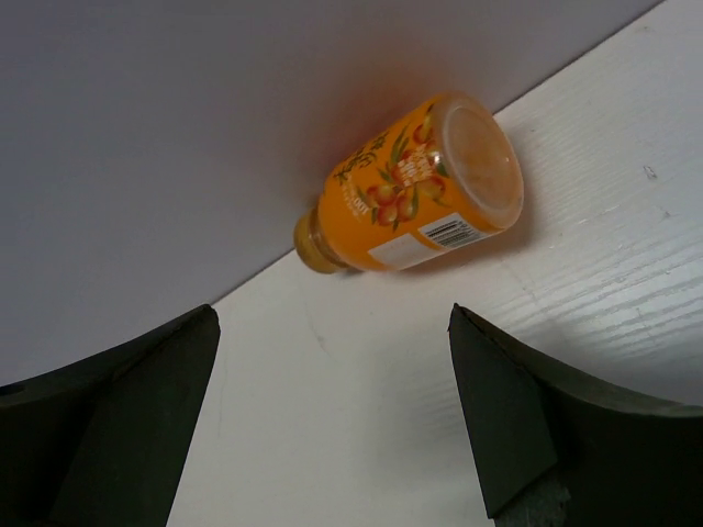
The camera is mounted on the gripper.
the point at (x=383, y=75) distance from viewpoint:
7 inches
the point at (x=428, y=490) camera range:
8 inches
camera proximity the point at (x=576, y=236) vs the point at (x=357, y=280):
the point at (x=576, y=236)
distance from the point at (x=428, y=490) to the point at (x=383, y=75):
8 inches
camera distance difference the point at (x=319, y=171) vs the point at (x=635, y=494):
7 inches
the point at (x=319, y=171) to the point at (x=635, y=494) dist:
8 inches
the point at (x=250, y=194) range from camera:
9 inches
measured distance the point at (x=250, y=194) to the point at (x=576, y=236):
6 inches
